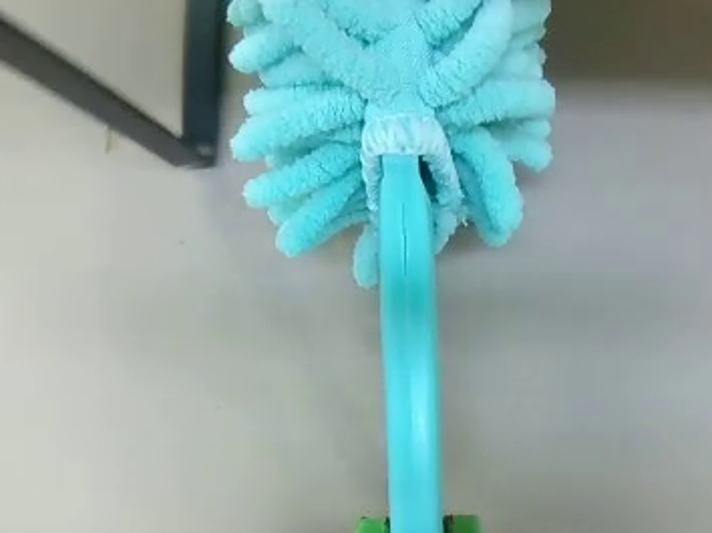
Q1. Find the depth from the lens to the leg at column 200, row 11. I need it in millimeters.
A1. roughly 216mm

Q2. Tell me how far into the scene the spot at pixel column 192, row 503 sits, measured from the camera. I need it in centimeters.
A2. roughly 20cm

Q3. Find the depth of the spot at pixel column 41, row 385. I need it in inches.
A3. roughly 8in

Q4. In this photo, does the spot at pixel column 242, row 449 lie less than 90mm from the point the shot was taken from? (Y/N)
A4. N

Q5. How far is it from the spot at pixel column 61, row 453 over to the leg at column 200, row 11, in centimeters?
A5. roughly 15cm

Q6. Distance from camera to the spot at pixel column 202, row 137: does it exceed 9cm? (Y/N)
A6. Y

